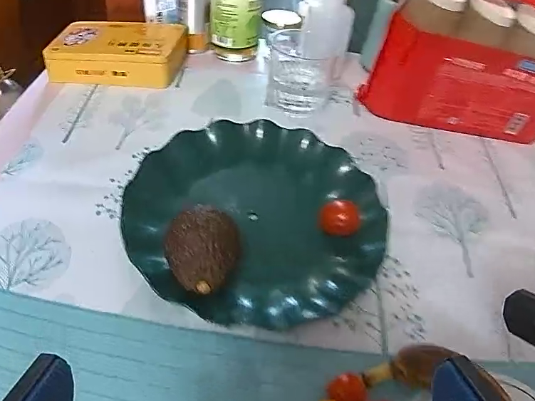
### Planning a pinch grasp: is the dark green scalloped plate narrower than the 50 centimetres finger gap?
Yep.

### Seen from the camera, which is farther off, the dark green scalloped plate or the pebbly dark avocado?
The dark green scalloped plate.

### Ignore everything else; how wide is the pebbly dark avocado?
Around 5.8 centimetres.

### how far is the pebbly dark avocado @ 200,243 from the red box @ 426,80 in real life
Around 34.4 centimetres.

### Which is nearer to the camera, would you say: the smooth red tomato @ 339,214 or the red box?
The smooth red tomato.

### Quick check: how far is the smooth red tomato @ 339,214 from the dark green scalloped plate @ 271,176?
Around 9.1 centimetres.

